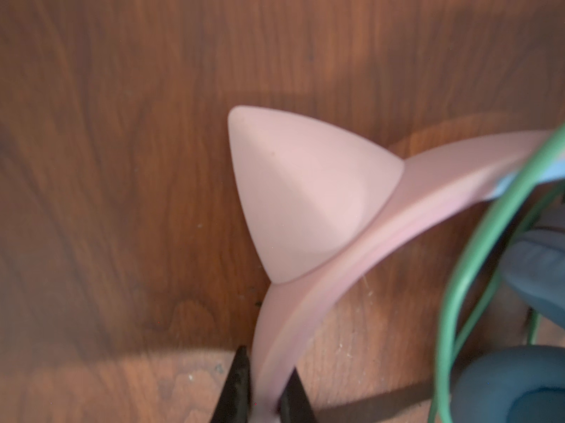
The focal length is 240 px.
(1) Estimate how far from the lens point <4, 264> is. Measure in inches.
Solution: 2.6 inches.
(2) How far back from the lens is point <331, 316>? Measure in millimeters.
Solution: 108 millimeters.
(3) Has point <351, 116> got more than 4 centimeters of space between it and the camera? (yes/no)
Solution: Yes.
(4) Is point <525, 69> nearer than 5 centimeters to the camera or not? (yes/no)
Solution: No.
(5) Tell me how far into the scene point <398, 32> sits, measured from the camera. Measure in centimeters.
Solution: 7.9 centimeters.
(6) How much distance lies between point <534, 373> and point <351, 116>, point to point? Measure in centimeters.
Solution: 15.1 centimeters.
